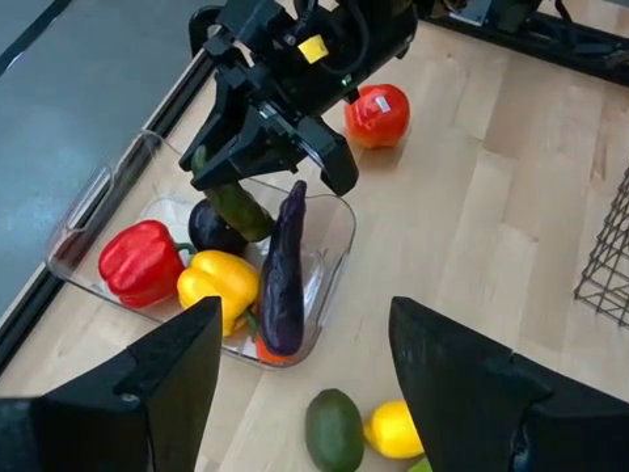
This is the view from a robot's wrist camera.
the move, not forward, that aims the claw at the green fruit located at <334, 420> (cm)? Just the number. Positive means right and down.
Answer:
+5, +22
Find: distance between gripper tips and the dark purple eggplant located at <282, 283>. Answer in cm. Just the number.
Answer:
27
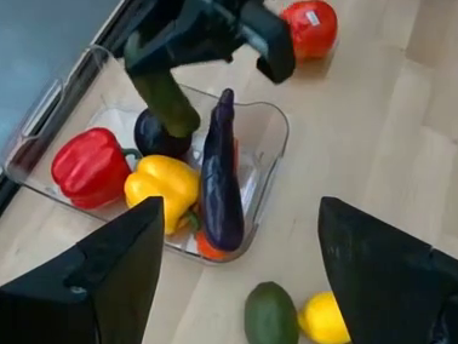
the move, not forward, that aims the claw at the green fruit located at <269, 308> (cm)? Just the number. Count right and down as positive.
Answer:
+5, +22
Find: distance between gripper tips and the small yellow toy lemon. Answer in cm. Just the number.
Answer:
32
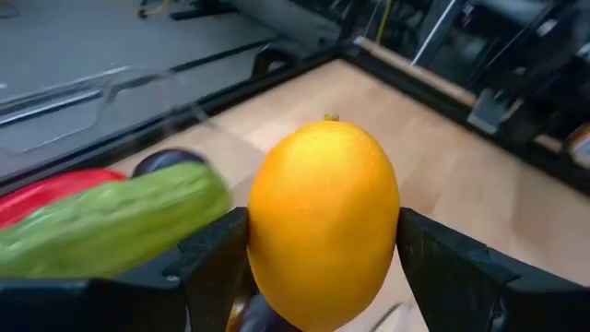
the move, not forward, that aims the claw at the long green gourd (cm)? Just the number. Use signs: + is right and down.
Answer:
-10, +2
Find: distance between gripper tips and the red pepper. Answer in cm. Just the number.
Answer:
17
